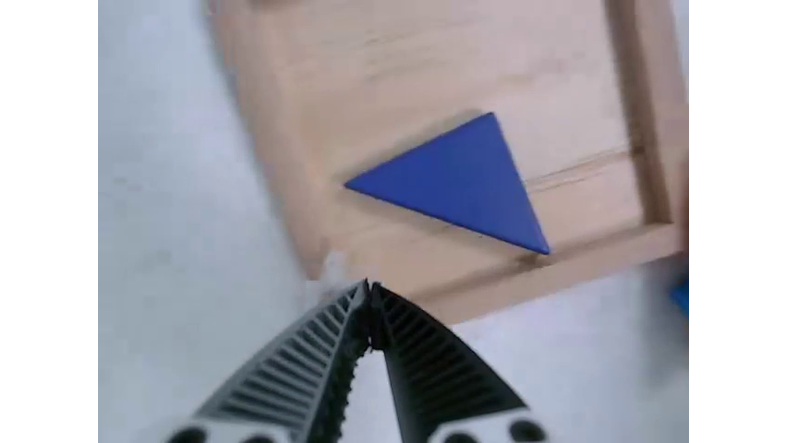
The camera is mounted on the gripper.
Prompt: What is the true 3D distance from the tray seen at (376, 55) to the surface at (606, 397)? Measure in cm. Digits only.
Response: 13.5

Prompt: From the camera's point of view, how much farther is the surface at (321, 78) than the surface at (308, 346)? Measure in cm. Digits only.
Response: 2.8

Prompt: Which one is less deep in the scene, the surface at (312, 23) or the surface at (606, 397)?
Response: surface at (312, 23)

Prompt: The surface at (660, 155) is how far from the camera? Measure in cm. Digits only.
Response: 12.6

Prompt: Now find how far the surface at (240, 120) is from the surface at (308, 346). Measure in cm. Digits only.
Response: 7.2

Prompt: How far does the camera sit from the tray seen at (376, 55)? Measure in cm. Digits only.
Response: 12.3

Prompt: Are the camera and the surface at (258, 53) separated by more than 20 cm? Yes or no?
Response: no

